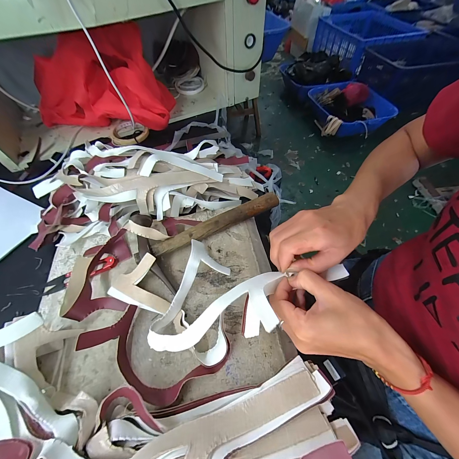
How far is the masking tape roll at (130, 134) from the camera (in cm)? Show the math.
Opposite edges: (111, 133), (149, 133)
True span ≈ 9.5 cm
Span in the image = 149 - 111 = 38 px
Focal length ≈ 210 px
Distance = focal length * true span / span in the image = 210 * 9.5 / 38 = 52.5 cm
